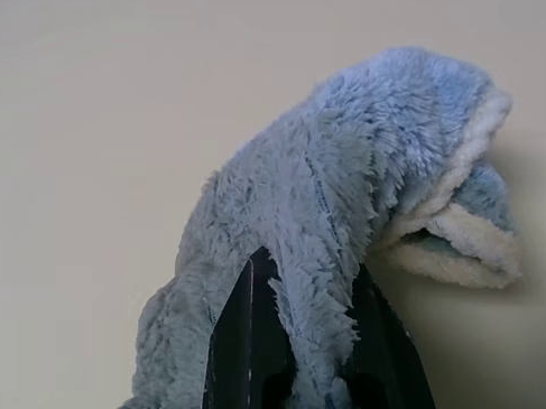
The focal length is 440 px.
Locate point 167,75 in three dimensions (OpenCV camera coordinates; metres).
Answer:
(-0.063, -0.077, 0.266)

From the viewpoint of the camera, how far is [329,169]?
0.11 metres

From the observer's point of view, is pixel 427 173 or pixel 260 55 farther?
pixel 260 55

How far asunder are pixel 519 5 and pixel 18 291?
256mm

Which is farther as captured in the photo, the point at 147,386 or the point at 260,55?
the point at 260,55

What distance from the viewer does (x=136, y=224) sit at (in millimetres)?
201

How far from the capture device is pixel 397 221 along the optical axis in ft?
0.41

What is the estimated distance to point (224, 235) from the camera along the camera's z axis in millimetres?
125

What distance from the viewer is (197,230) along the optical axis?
0.438 ft

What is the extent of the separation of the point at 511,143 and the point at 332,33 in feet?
0.37

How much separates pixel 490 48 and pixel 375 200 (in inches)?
4.25

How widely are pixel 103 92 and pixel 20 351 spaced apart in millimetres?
169

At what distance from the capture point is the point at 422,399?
2.88 inches

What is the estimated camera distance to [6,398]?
0.561 feet

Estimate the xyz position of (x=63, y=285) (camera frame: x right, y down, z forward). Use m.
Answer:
(-0.096, 0.037, 0.197)

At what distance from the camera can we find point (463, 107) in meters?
0.12

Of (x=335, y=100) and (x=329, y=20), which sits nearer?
(x=335, y=100)
